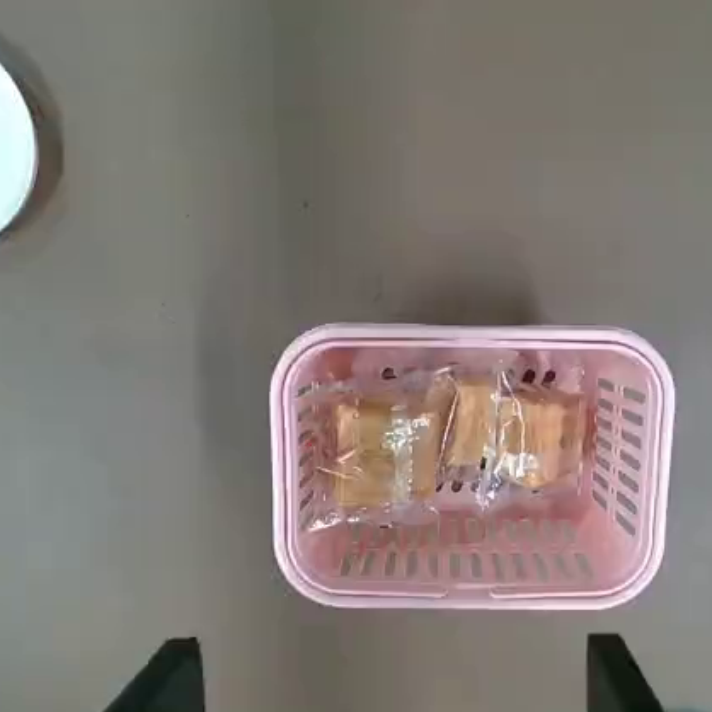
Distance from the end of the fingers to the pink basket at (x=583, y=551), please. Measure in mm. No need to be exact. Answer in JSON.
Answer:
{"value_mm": 347}
